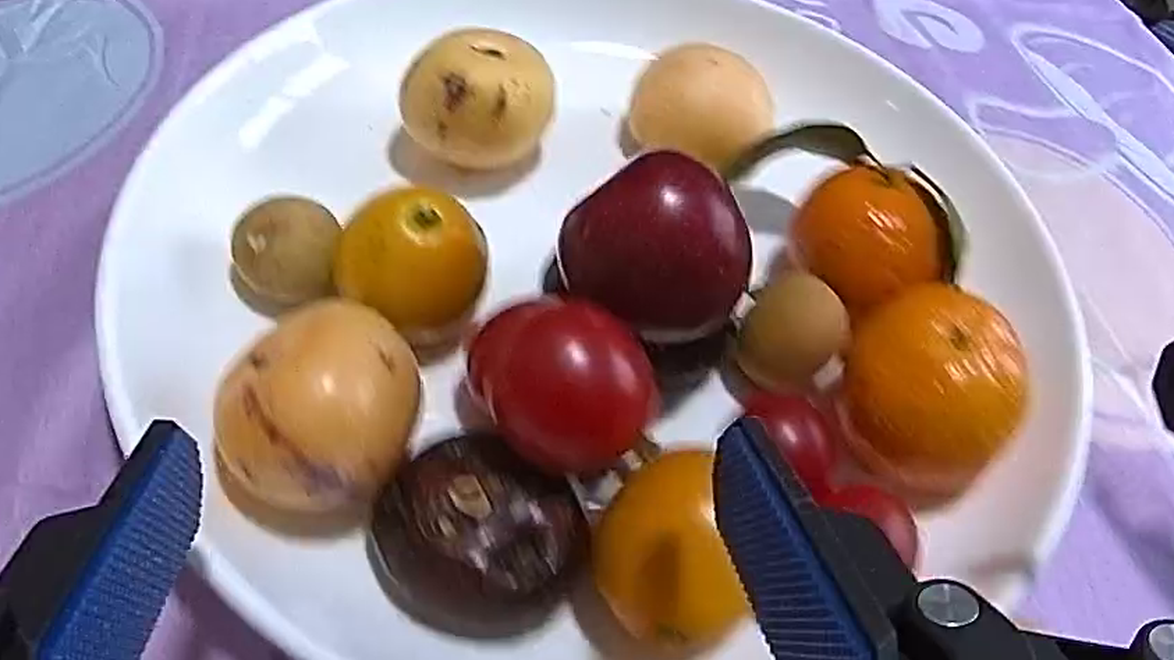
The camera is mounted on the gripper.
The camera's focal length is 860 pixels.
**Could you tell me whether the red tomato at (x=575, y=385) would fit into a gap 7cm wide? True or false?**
true

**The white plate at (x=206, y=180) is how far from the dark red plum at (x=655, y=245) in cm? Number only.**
12.3

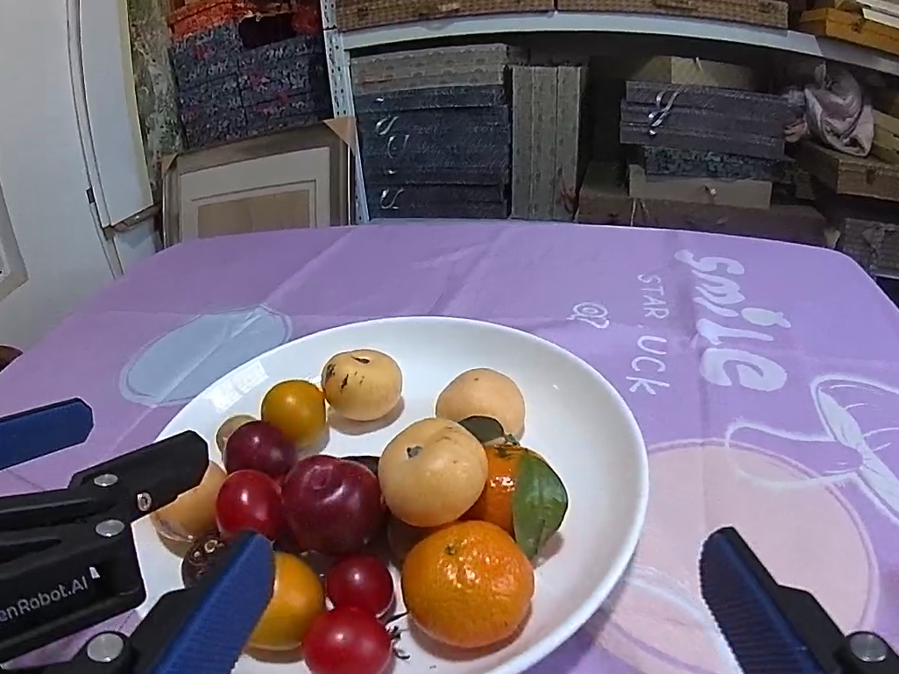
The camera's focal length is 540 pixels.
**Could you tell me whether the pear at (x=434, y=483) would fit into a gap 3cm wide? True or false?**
false

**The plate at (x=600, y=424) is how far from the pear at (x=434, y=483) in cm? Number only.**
10.9

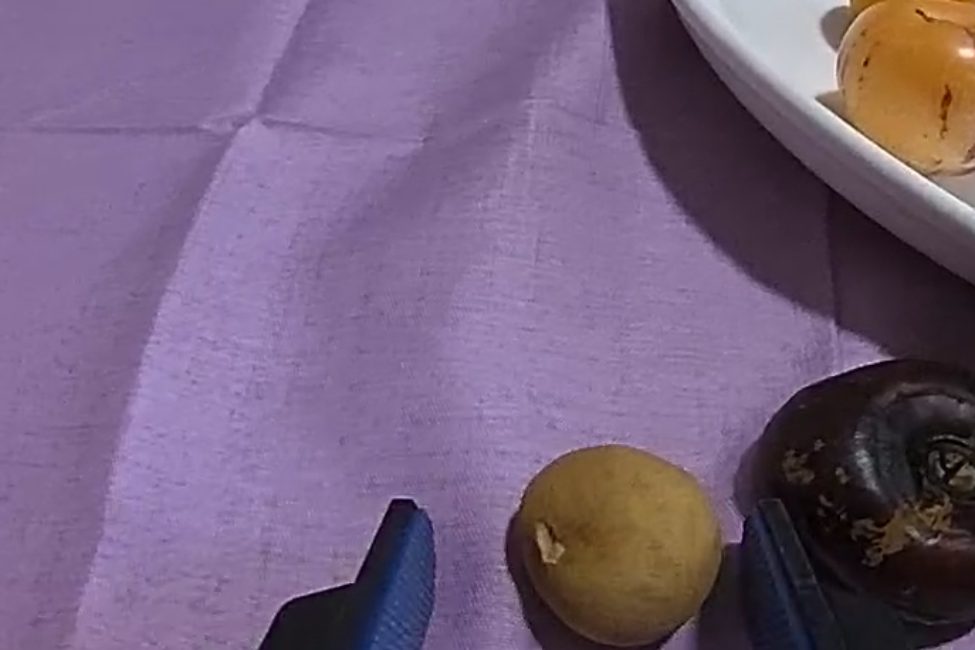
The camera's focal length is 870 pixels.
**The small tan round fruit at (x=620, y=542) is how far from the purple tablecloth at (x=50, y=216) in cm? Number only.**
14.1

